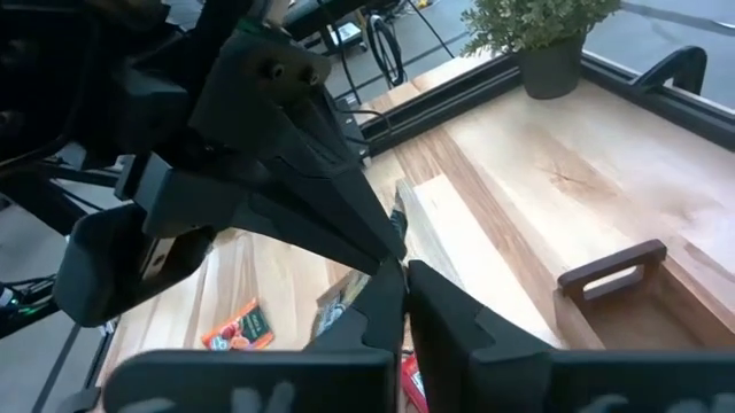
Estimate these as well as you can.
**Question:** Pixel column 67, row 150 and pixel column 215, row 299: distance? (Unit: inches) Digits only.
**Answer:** 15.3

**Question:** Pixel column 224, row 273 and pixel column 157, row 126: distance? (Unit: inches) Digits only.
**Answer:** 16.5

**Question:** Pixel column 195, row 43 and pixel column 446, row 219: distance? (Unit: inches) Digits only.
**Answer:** 13.2

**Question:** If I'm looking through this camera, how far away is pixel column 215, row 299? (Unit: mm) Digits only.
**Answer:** 465

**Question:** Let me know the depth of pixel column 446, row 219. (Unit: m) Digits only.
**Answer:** 0.412

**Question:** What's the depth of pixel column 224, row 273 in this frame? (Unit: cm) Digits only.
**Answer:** 49.5

